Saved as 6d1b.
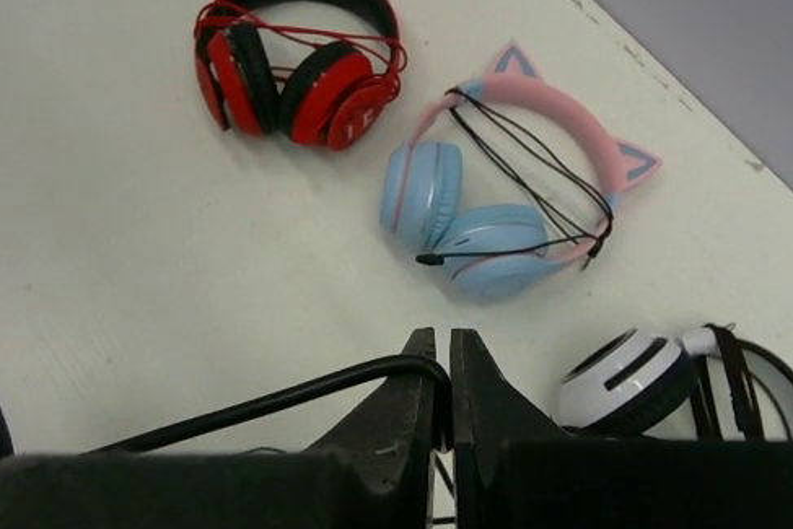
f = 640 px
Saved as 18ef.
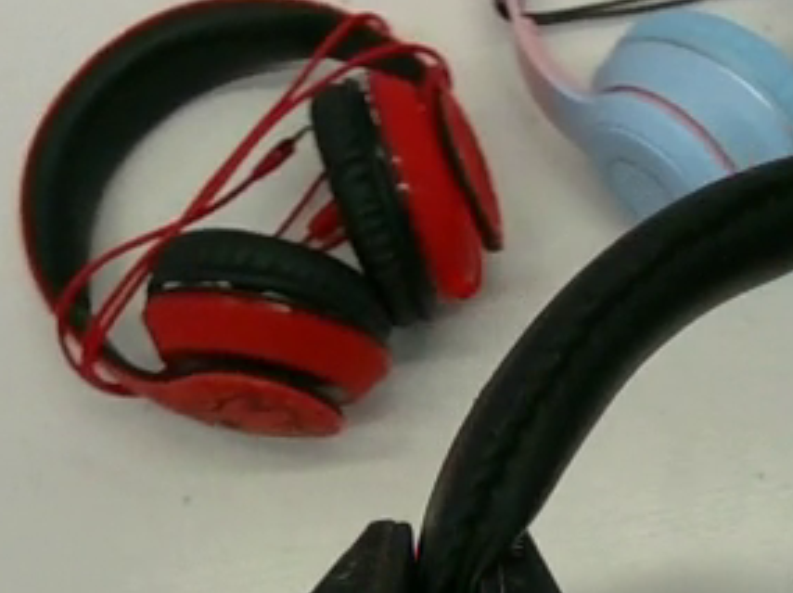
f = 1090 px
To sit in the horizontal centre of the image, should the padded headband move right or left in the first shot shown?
left
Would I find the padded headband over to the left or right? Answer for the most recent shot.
left
